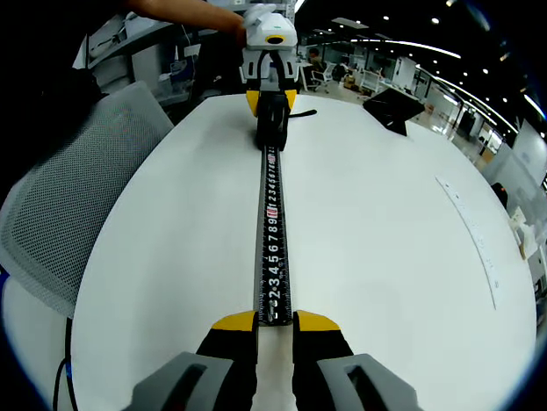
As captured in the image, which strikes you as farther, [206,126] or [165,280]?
[206,126]

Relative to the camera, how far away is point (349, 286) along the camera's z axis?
14.3 cm

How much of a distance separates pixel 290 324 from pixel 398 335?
0.346 feet

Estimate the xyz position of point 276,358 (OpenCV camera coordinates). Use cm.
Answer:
(0.1, 11.0, 10.1)

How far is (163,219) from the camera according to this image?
7.17 inches

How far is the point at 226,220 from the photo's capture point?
0.18m

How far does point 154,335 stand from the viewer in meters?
0.10

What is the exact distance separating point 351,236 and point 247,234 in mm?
106

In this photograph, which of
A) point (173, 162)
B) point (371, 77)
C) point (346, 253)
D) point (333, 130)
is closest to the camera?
point (346, 253)

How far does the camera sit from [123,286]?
0.12 m

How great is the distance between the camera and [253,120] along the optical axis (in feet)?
1.23

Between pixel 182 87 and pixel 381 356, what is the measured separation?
5.132 feet

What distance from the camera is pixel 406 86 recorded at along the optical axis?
333.3cm

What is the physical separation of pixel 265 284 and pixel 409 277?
5.94 inches

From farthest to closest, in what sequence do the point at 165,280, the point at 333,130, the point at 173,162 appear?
the point at 333,130 → the point at 173,162 → the point at 165,280

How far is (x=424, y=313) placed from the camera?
0.387 ft

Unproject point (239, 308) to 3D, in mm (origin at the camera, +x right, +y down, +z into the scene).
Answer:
(-27, 80, 128)

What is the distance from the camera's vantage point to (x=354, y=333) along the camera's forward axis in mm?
114

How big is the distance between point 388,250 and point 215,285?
0.576 ft

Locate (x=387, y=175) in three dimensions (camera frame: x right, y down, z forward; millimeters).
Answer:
(186, -53, 261)

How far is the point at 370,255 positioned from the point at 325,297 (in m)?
0.07

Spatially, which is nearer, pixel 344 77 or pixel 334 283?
pixel 334 283

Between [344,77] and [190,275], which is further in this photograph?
[344,77]
